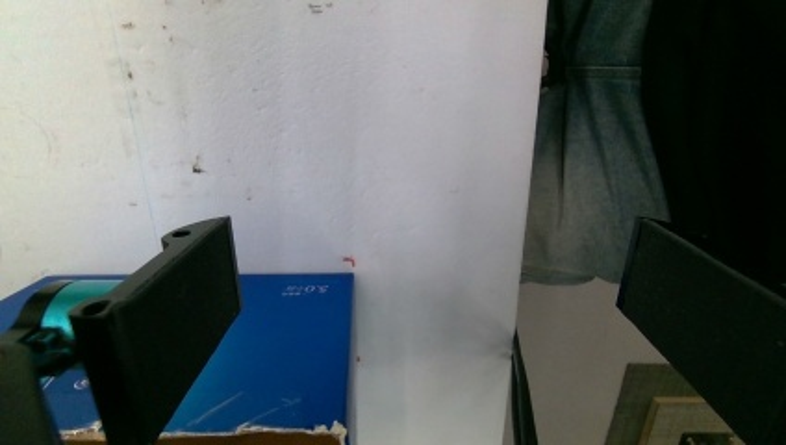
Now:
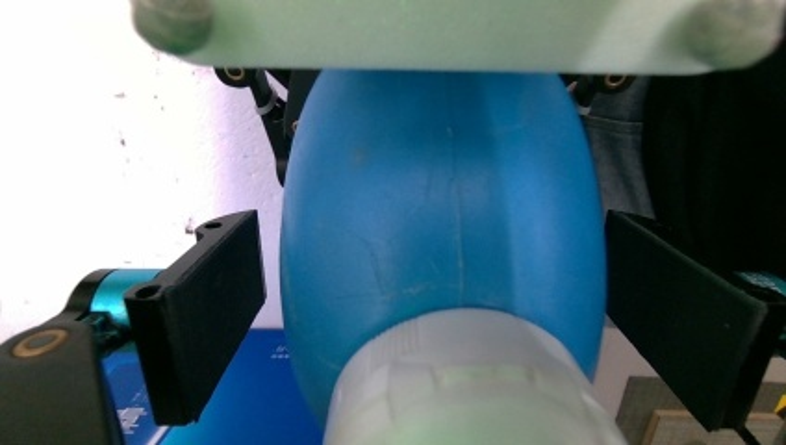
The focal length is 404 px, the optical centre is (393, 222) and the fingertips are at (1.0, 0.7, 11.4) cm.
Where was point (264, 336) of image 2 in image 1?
[273, 280]
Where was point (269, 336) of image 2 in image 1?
[278, 279]
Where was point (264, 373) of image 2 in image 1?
[276, 308]
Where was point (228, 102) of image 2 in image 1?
[238, 33]
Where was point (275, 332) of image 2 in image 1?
[283, 276]
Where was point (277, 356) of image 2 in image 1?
[287, 294]
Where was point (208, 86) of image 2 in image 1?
[218, 15]
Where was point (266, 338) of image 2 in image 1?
[275, 280]
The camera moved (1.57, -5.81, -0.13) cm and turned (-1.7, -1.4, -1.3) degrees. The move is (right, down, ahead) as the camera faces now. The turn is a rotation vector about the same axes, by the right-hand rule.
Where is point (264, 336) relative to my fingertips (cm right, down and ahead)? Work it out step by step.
In image 1: (273, 280)
Lens distortion: small
Without the rotation = (273, 280) rotated by (1.7, 1.4, 1.3) degrees = (283, 265)
Disparity in y = 265 - 336 = -71 px
Pixels from centre = 265 - 222 = 43 px
Depth = (focal length * move down - pixels from centre * move ahead) / disparity = (404 * (-5.81) - 43 * (-0.13)) / (-71) = (-2347.24 - (-5.59)) / (-71) = -2341.65 / (-71) = 33.0 cm
Right of the camera = (x - centre x) * depth / focal length = (264 - 393) * 33.0 / 404 = -10.5 cm
Down from the camera = (y - centre y) * depth / focal length = (336 - 222) * 33.0 / 404 = 9.3 cm
Offset = (right, down, depth) - fingertips = (-10.5, 9.3, 33.0) - (1.0, 0.7, 11.4) = (-11.5, 8.6, 21.6) cm
Between the fingers? no
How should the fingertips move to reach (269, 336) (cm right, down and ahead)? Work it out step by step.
In image 1: (278, 279)
Lens distortion: small
Without the rotation = (278, 279) rotated by (1.7, 1.4, 1.3) degrees = (288, 264)
Disparity in y = 264 - 336 = -72 px
Pixels from centre = 264 - 222 = 42 px
Depth = (focal length * move down - pixels from centre * move ahead) / disparity = (404 * (-5.81) - 42 * (-0.13)) / (-72) = (-2347.24 - (-5.46)) / (-72) = -2341.78 / (-72) = 32.5 cm
Right of the camera = (x - centre x) * depth / focal length = (269 - 393) * 32.5 / 404 = -10.0 cm
Down from the camera = (y - centre y) * depth / focal length = (336 - 222) * 32.5 / 404 = 9.2 cm
Offset = (right, down, depth) - fingertips = (-10.0, 9.2, 32.5) - (1.0, 0.7, 11.4) = (-11.0, 8.5, 21.1) cm
Between the fingers? no
